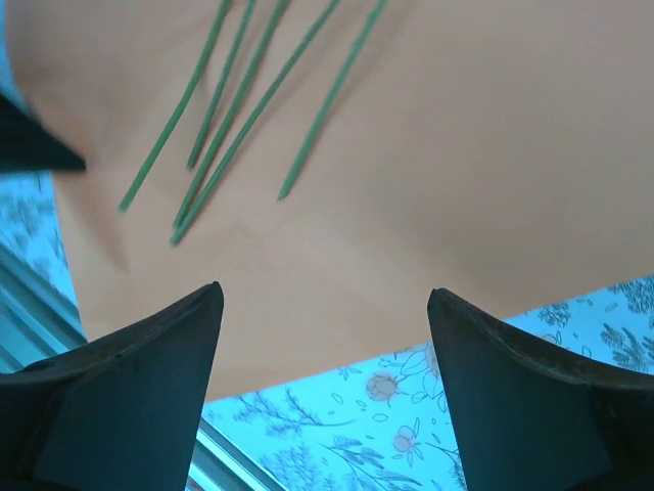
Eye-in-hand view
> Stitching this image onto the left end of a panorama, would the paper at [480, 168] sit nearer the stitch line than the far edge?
yes
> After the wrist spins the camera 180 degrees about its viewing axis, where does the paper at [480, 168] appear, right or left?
left
